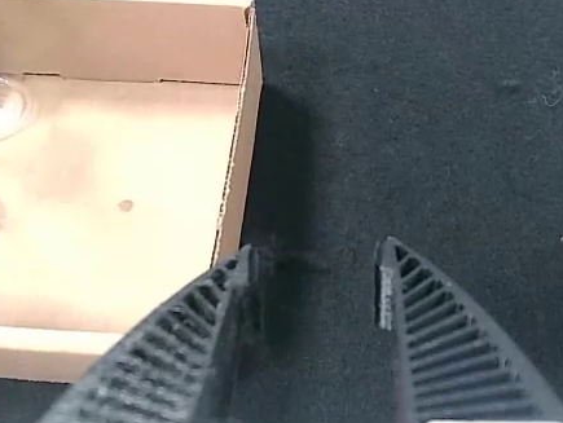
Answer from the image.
Query: Tell me the distance between the camera and point (342, 164). Give it in metres. Leave out the unit.
Result: 0.263
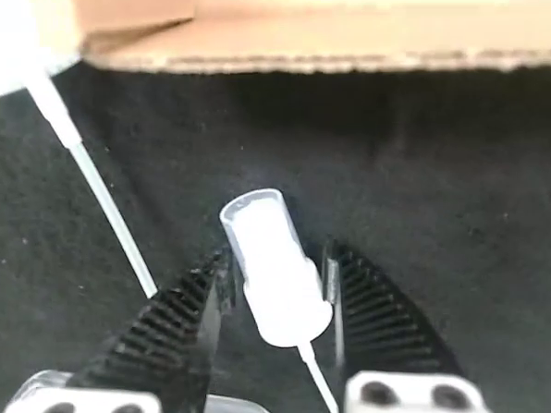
Query: Tell me the distance between the camera and point (130, 257). Give it in metres. Leave out the unit.
Result: 0.122
